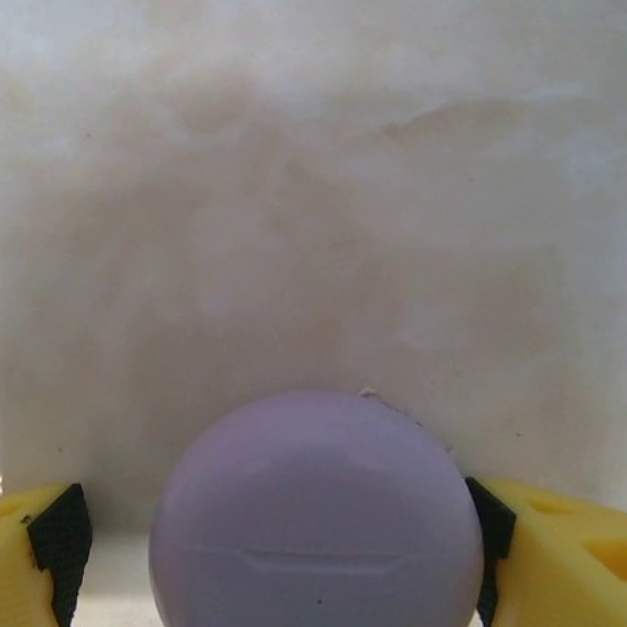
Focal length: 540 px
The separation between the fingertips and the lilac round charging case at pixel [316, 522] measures 0.02 m.
